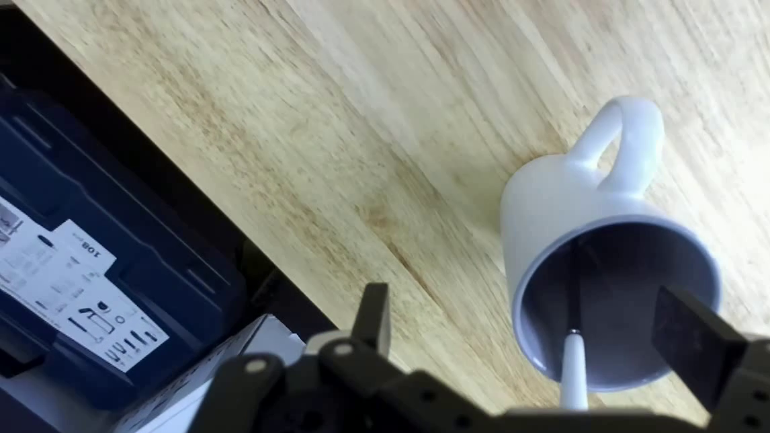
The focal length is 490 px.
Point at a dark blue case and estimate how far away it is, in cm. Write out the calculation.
Pixel: (141, 229)
Opposite edges: (8, 318), (136, 178)
Span in pixels = sqrt((136 - 8)^2 + (318 - 178)^2) = 190 px
Actual span ≈ 24.3 cm
Distance = focal length * actual span / span in pixels = 490 * 24.3 / 190 = 62.7 cm
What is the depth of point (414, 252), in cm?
33.5
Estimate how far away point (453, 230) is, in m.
0.327
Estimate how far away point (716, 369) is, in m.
0.127
